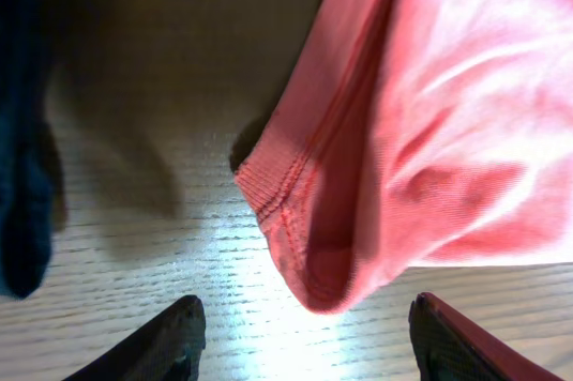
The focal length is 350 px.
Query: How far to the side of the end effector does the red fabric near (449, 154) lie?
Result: 2.2 inches to the right
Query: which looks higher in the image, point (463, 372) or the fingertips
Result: The fingertips
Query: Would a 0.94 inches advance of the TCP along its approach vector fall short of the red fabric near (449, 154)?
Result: Yes
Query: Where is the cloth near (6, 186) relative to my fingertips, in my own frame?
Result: 2.8 inches to the left, then 1.4 inches up, then 0.2 inches forward
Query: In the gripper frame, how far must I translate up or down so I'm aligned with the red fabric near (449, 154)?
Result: 1.0 inches up
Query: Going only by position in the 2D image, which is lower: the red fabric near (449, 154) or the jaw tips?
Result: The jaw tips
